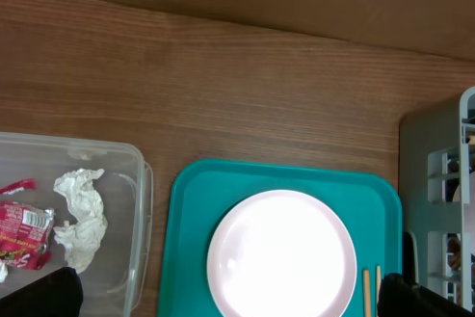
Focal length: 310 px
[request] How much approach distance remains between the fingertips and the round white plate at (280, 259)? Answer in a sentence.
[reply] Counting only the direction the gripper points, the round white plate at (280, 259) is ahead of the jaw tips by 0.241 metres.
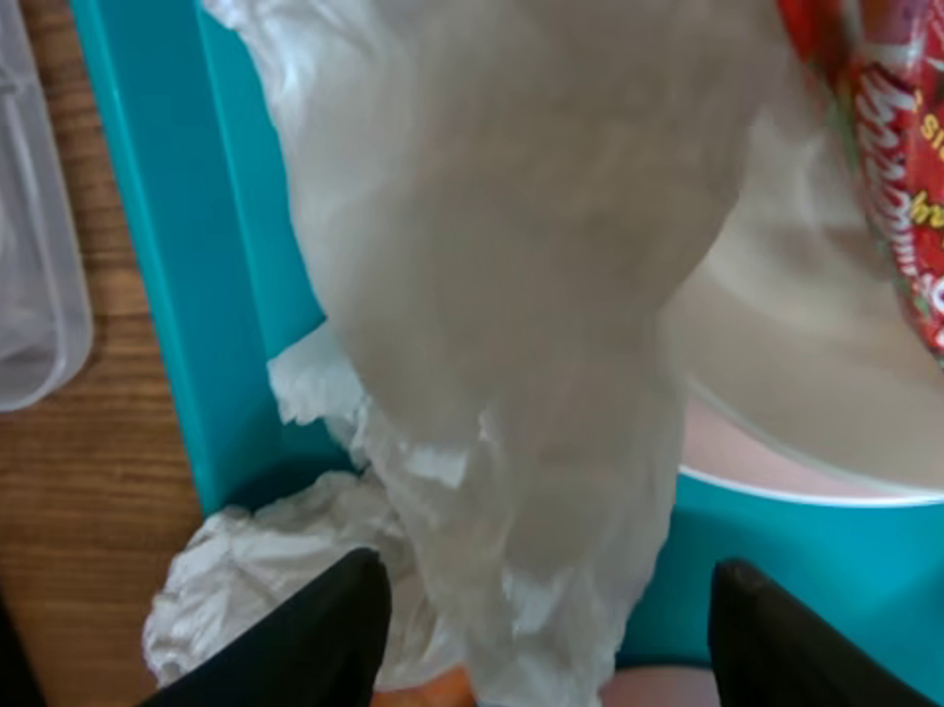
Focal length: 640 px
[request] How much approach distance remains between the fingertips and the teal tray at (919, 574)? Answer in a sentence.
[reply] Counting only the direction the gripper points, the teal tray at (919, 574) is ahead of the jaw tips by 0.043 metres.
